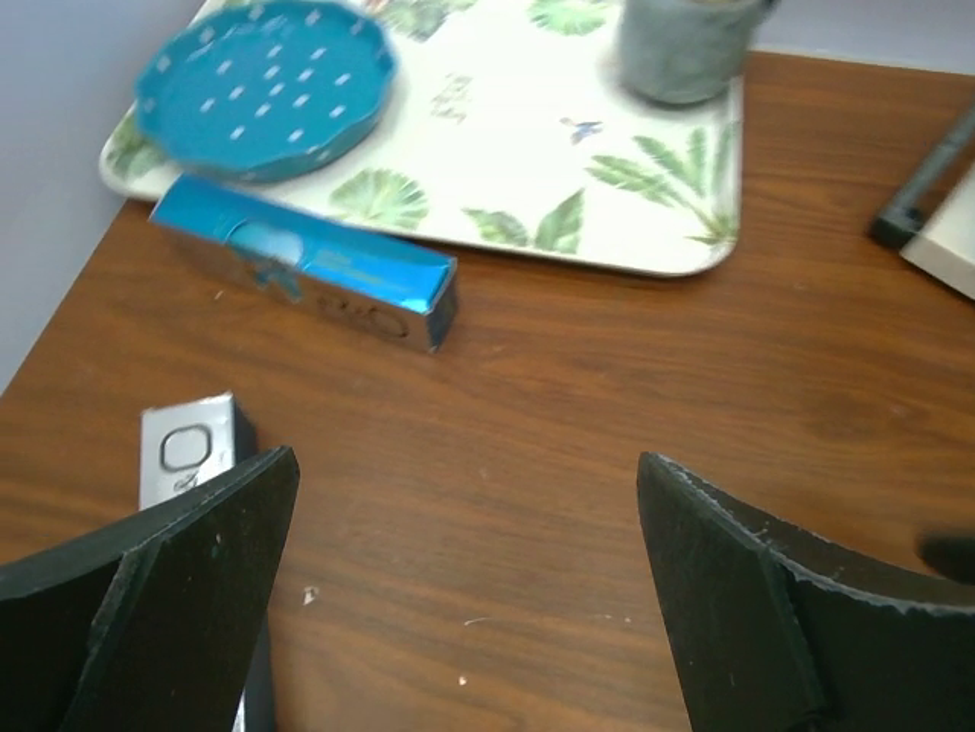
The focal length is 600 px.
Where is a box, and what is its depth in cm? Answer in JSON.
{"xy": [387, 285], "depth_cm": 33.0}
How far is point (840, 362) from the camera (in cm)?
35.9
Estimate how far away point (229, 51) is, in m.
0.48
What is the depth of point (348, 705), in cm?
27.8
